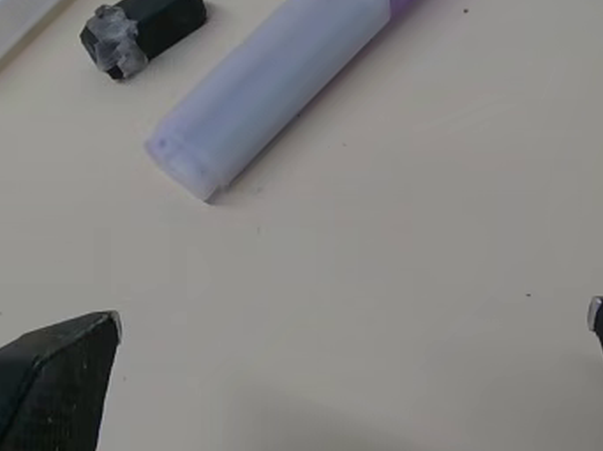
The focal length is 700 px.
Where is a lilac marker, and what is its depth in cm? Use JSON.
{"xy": [270, 78], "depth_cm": 18.7}
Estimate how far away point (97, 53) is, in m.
0.21
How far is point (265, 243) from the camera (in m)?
0.18
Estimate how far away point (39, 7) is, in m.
0.24
